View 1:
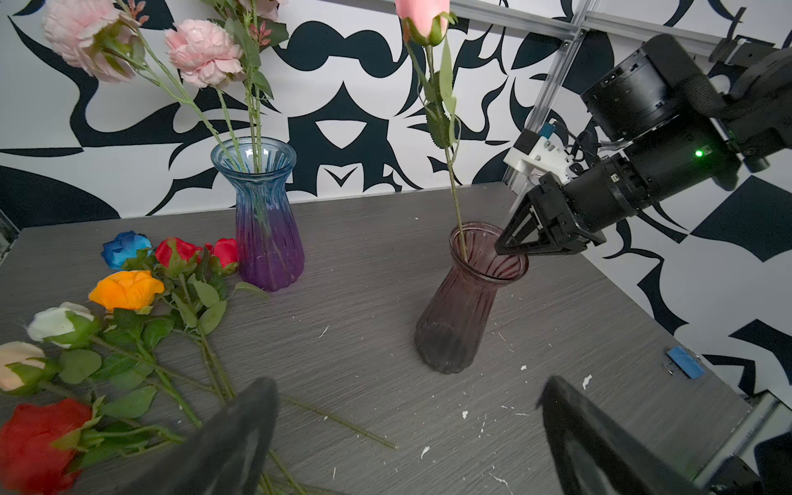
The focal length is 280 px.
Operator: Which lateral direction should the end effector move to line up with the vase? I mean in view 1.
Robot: left
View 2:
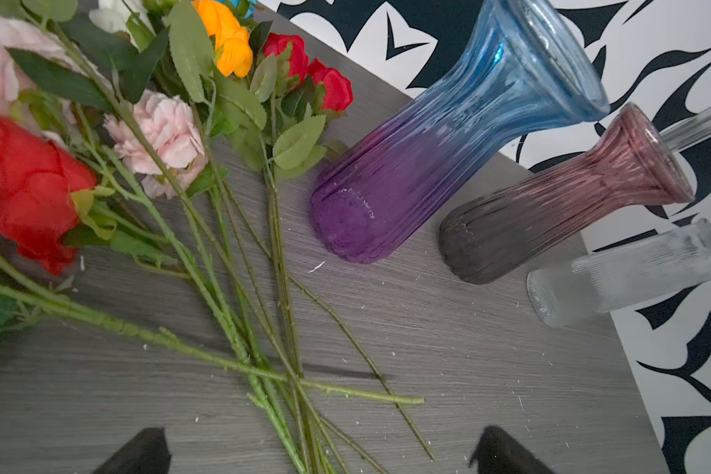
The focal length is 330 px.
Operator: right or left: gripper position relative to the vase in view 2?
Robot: left
